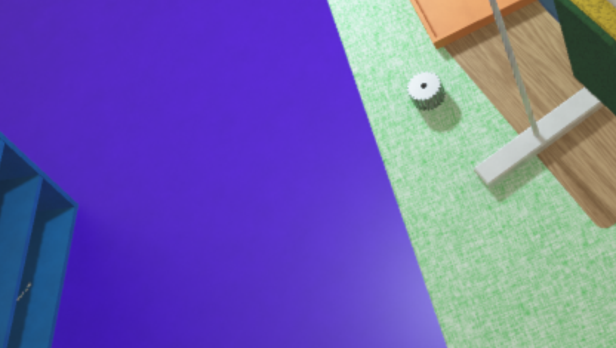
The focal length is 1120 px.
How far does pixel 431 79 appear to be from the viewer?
1319mm

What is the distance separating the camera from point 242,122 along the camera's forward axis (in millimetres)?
2507

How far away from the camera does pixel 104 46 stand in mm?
2775

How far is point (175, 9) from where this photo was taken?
2757mm

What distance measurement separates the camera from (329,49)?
99.48 inches

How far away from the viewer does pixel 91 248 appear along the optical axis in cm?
247.4
